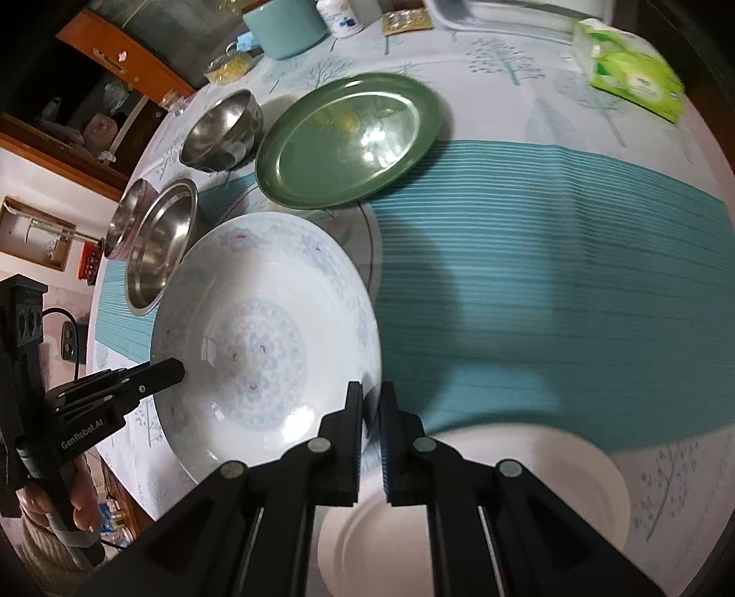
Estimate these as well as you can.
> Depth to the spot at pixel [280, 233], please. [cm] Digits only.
15.3
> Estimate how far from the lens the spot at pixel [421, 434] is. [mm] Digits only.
87
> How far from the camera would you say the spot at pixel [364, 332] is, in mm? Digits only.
125
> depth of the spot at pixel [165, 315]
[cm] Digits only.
16.7
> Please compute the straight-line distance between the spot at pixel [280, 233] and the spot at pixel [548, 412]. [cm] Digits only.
19.5
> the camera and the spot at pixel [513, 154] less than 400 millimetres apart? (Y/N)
Y
